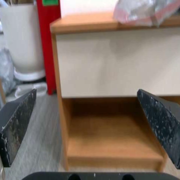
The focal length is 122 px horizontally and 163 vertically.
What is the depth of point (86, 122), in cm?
61.1
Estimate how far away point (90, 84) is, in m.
0.361
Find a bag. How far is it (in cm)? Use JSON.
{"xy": [145, 10], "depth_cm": 25.3}
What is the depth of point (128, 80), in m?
0.348
